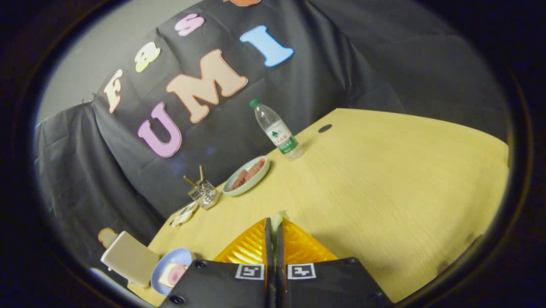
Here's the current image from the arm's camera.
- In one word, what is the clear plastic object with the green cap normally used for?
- Drinking
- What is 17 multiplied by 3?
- 17 multiplied by 3 is 51.
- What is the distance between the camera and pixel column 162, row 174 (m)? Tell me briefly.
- Maybe 0.858 metres.
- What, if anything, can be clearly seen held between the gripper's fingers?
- Nothing can be clearly seen held between the gripper's fingers.
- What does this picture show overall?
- A fisheye view from a gripper shows a light wooden table with a plastic bottle, dishes and other items on it, in front of a dark cloth decorated with colorful letters.
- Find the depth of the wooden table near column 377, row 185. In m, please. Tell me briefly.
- I'd estimate 0.210 metres.
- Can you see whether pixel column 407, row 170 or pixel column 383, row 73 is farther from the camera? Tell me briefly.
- pixel column 383, row 73
